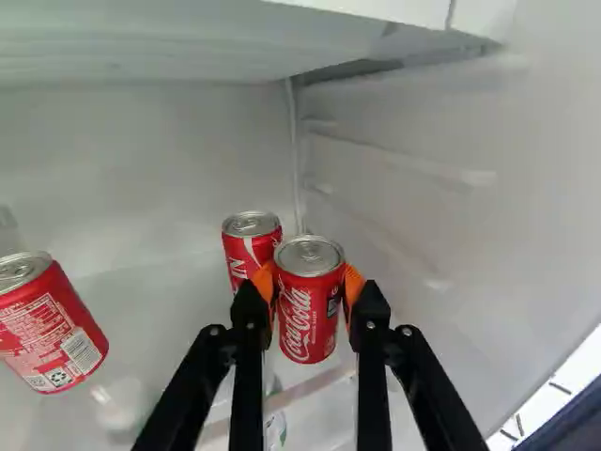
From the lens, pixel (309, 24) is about 3.5 in away.
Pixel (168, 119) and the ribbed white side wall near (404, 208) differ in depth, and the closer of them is the ribbed white side wall near (404, 208).
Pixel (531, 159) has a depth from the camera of 4.5 in.
